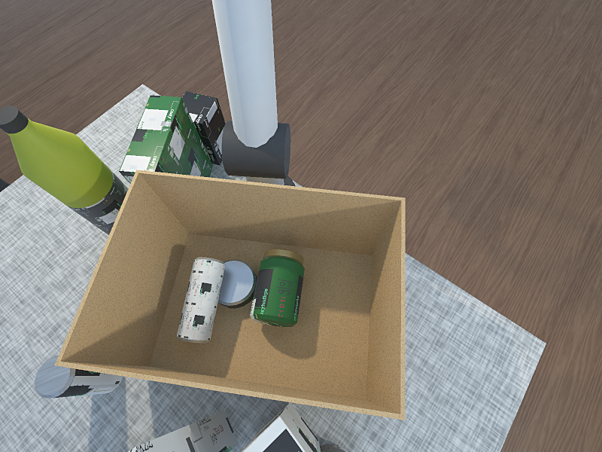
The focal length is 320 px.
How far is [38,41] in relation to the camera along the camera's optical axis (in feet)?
6.48

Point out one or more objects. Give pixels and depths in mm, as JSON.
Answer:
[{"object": "jar", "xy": [278, 288], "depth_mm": 522}, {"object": "bottle", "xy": [65, 168], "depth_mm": 442}, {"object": "can", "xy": [71, 381], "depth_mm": 428}]

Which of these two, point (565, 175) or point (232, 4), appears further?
point (565, 175)

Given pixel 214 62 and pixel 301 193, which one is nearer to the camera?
pixel 301 193

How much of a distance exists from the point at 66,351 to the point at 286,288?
0.961 feet

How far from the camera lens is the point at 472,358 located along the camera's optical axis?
548 mm

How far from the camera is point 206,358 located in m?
0.56

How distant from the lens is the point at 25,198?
70.3cm

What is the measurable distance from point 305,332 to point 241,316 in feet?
0.39

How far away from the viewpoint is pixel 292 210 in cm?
50.0

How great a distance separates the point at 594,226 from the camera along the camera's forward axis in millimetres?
1376

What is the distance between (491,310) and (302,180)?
1.05 m

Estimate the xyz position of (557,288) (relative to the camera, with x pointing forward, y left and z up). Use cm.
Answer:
(126.8, -101.3, -24.5)

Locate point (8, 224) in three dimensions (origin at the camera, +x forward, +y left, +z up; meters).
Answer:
(0.676, 0.616, 0.002)

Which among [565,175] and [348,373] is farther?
[565,175]

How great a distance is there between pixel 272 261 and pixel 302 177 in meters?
1.01

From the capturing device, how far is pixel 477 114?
1.65 metres

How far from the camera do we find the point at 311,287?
1.979 feet
